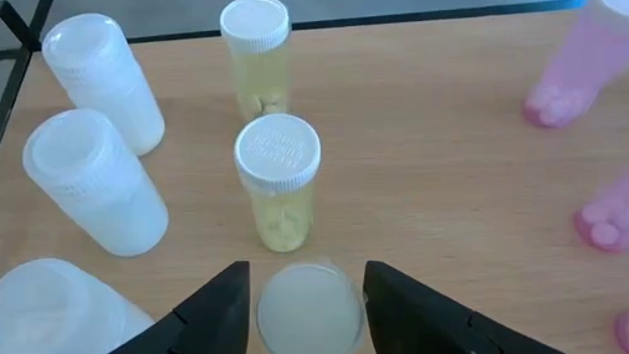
(1) Which direction along each gripper axis, and how far, to get the fingertips on the pale yellow bottle at [305, 321]?
Solution: left by 1 millimetre, down by 2 millimetres, back by 14 millimetres
